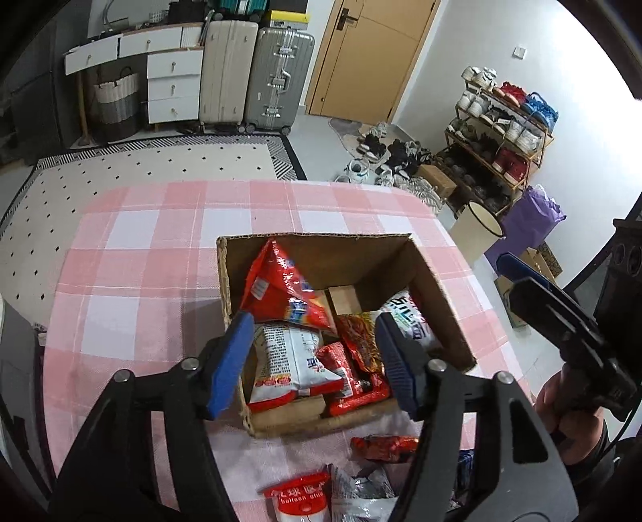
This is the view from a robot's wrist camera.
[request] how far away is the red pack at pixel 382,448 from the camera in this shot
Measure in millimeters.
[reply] 165 mm
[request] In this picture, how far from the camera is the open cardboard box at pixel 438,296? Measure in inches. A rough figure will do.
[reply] 9 in
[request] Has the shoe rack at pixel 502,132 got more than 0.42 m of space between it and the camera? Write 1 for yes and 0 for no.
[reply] 1
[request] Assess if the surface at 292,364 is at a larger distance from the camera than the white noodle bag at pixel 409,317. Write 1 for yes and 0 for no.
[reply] 0
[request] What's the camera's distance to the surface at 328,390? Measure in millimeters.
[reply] 203 mm
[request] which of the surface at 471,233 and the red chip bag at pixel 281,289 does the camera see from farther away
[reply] the surface at 471,233
